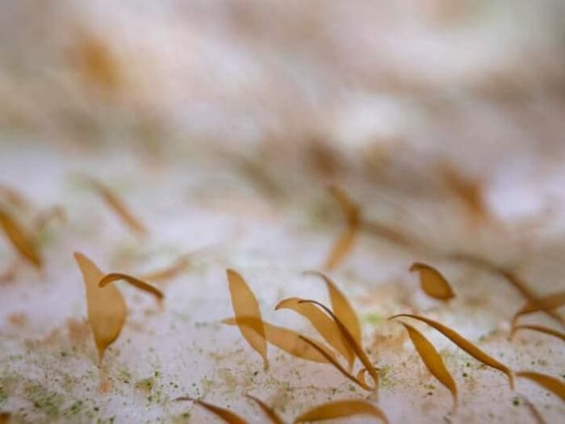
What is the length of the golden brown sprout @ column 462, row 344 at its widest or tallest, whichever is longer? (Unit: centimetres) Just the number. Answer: 1
